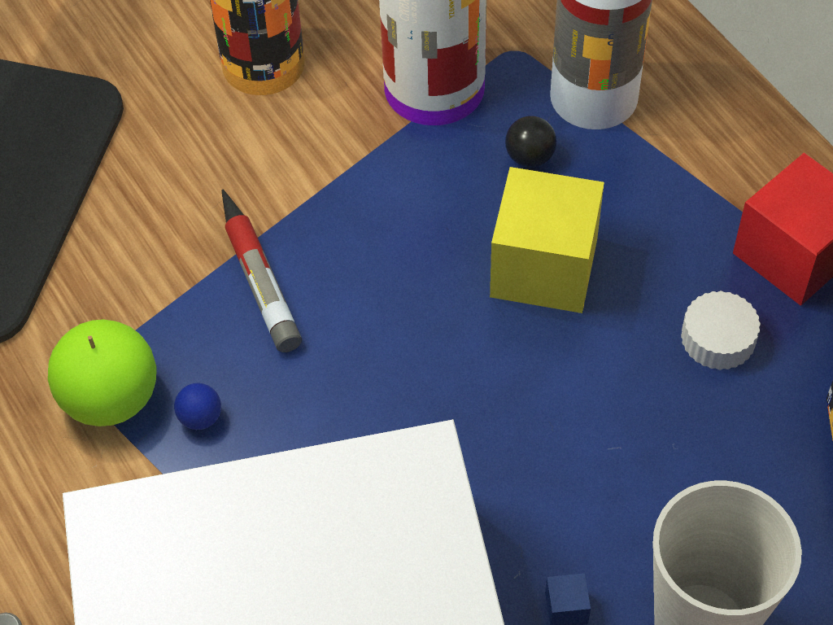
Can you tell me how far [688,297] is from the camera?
40.57 inches

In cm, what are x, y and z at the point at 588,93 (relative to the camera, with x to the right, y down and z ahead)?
(11.3, -14.3, 107.7)

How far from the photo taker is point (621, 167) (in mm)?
1088

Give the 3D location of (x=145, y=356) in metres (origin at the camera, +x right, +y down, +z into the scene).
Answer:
(-0.159, 0.026, 0.963)

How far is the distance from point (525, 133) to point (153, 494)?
1.177 feet

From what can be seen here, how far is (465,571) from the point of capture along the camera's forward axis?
0.837 meters

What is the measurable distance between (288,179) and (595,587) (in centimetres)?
34.8

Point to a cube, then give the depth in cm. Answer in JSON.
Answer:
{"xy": [791, 229], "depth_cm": 98.9}

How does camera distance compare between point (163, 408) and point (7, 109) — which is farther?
point (7, 109)

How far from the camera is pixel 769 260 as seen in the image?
3.346 ft

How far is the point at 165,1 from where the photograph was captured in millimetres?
1180

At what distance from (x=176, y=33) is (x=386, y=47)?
0.582ft

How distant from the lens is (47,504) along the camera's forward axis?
0.961m

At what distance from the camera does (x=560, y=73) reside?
108.1cm

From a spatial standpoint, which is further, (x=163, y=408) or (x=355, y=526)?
(x=163, y=408)

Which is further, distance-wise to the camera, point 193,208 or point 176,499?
point 193,208

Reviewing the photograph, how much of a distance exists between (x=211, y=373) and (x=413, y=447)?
0.602 ft

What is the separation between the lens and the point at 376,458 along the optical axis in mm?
873
